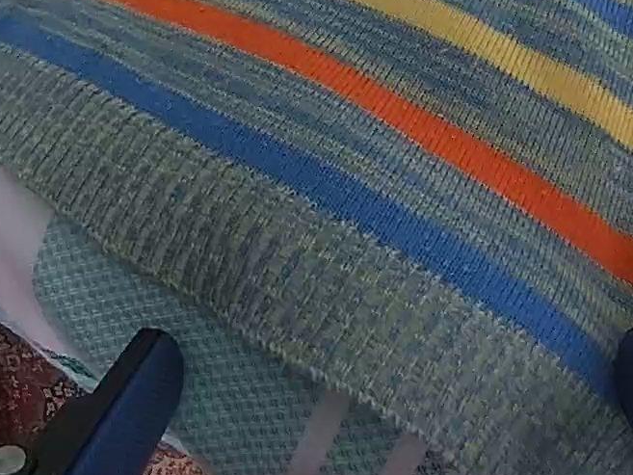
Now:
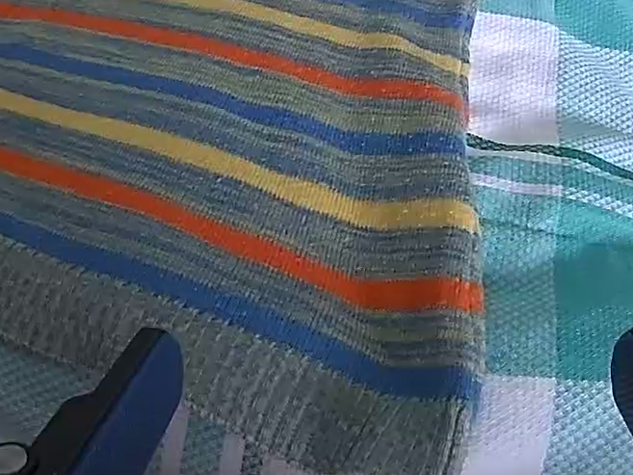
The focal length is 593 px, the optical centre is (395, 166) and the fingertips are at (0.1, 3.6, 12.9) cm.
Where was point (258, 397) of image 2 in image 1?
[468, 396]
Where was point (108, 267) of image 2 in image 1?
[269, 164]
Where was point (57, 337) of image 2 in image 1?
[178, 257]
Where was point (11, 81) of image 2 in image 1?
out of view
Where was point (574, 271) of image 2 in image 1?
out of view
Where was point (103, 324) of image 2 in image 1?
[250, 250]
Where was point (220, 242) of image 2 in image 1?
[436, 148]
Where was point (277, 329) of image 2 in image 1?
[507, 299]
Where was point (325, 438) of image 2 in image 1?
[538, 464]
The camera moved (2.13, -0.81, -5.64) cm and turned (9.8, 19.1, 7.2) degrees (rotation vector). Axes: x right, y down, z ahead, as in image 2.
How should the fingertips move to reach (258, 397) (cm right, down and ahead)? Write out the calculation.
In image 1: (468, 396)
Lens distortion: too large to triangulate
Depth by eye: about 13.8 cm
Right of the camera: about -3.4 cm
Down from the camera: about 5.8 cm
Offset = (right, down, depth) - fingertips = (-3.4, 5.8, 13.8) - (0.1, 3.6, 12.9) = (-3.5, 2.2, 0.9) cm
Would closing now pinch that exact spot? no
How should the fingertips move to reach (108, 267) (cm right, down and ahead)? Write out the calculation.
In image 1: (269, 164)
Lens distortion: too large to triangulate
Depth by eye: about 15.2 cm
Right of the camera: about -8.1 cm
Down from the camera: about 2.9 cm
Offset = (right, down, depth) - fingertips = (-8.1, 2.9, 15.2) - (0.1, 3.6, 12.9) = (-8.2, -0.7, 2.3) cm
Would closing now pinch that exact spot? no
